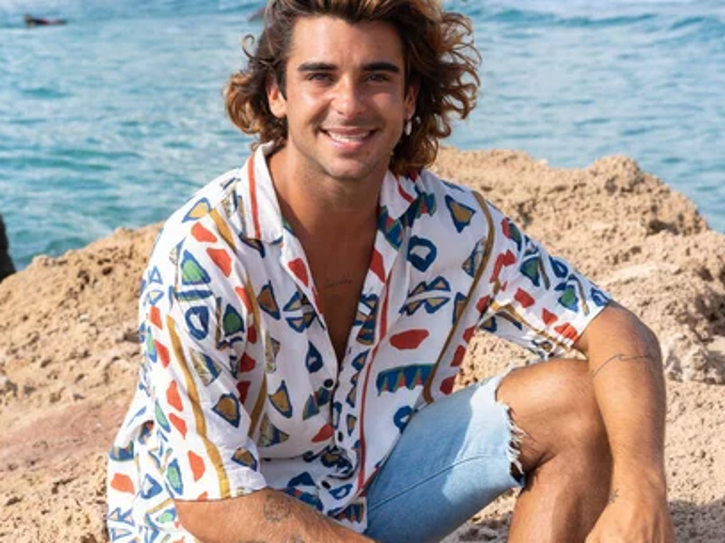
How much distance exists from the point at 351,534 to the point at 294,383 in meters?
0.30

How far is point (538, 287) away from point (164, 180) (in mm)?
9568

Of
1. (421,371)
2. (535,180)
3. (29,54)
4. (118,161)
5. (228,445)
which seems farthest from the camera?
(29,54)

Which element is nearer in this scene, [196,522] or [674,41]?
[196,522]

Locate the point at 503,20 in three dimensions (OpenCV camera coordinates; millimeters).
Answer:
(3217, -5741, 27513)

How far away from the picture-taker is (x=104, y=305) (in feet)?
16.5

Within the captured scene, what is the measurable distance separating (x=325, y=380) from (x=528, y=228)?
3.22 m

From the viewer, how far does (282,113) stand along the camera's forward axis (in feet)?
7.92

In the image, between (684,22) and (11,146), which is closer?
(11,146)

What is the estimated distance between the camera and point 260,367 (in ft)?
7.42

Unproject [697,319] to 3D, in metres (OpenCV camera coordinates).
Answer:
(1.17, 0.17, 4.21)

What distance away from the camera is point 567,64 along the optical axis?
773 inches

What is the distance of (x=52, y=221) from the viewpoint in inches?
426

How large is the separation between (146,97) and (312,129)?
1481 centimetres

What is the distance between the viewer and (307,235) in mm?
2321

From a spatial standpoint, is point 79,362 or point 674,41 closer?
point 79,362

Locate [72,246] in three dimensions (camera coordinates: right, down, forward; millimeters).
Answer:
(-2421, -208, 10070)

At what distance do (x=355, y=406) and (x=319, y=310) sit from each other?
9.5 inches

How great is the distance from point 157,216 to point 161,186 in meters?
1.10

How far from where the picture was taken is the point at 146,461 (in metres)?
2.38

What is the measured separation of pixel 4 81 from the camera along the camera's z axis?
18599 millimetres

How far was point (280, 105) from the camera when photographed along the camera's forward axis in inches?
94.9

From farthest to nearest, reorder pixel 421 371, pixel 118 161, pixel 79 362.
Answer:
pixel 118 161, pixel 79 362, pixel 421 371
